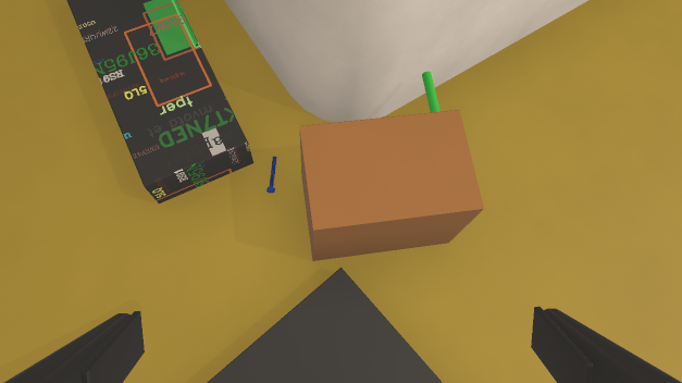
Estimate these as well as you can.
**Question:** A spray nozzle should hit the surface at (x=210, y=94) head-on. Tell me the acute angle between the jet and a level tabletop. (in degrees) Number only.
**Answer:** 90

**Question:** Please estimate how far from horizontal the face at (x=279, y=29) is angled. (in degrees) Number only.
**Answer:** 90

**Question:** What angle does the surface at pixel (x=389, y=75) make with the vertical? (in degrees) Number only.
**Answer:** 0

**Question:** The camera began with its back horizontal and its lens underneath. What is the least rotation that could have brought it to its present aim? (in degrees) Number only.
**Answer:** 20

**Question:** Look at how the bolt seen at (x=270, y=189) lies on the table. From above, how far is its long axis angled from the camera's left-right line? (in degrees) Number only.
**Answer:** 86

